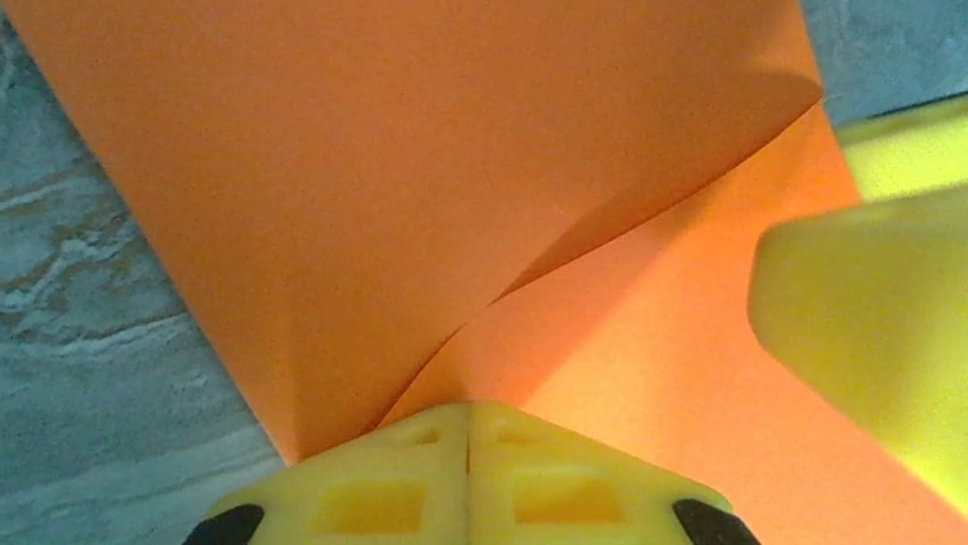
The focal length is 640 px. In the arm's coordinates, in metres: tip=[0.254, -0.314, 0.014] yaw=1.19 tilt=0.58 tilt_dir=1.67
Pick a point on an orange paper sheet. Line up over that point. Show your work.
Orange paper sheet: at (439, 88)
Spot straight below the gripper: (462, 437)
Error right in the picture ≈ -0.005 m
Error up in the picture ≈ 0.050 m
Picture right, in the arm's axes = (cos(yaw), sin(yaw)) = (cos(1.19), sin(1.19)) = (0.372, 0.928)
Picture up, in the arm's axes = (-sin(yaw), cos(yaw)) = (-0.928, 0.372)
Move = error right × picture right + error up × picture up = -0.005 × (0.372, 0.928) + 0.050 × (-0.928, 0.372) = (-0.048, 0.014) m
New position = tip + move = (0.254, -0.314) + (-0.048, 0.014) = (0.206, -0.300) m
Length of the move = √((-0.048)² + 0.014²) = 0.050 m
Already lined up (within 0.02 m)? 0.050 ≥ 0.02, so no
